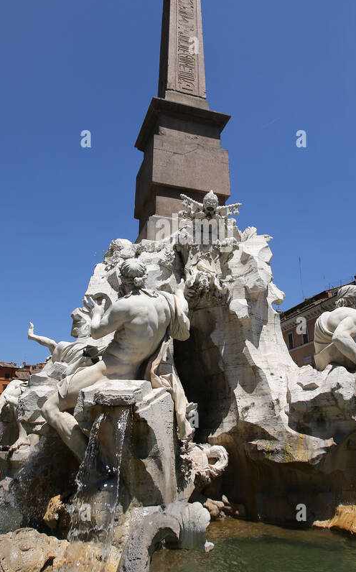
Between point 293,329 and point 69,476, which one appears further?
point 293,329

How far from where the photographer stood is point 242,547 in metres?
4.93

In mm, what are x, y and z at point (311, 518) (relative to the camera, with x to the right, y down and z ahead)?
(1588, 2736, 5803)

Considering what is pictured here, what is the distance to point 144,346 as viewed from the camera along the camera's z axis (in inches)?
198

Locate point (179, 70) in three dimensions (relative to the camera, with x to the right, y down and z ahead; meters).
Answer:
(0.05, -4.85, 10.75)

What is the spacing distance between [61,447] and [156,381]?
5.41ft

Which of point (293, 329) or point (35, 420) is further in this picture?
point (293, 329)

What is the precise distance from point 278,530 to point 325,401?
1543 millimetres

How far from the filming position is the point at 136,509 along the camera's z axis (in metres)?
4.49

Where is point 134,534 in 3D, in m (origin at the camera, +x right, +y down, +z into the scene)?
(-0.32, 1.83, 3.69)

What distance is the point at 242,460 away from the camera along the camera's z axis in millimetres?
6432

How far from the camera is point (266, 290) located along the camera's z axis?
6933 millimetres

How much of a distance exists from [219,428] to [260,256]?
252 cm

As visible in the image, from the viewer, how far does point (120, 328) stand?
4986mm

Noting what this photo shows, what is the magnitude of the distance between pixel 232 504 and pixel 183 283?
3.04 metres

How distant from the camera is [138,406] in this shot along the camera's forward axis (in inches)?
176

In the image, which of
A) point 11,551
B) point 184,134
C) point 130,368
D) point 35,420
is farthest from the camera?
point 184,134

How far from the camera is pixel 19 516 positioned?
19.7ft

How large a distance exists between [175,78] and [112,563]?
9.53 m

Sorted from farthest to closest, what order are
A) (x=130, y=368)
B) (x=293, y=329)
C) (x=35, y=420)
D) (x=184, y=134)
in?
(x=293, y=329) → (x=184, y=134) → (x=35, y=420) → (x=130, y=368)

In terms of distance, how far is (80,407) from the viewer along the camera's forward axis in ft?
15.0

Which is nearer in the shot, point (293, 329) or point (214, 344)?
point (214, 344)

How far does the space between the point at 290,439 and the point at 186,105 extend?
700 centimetres
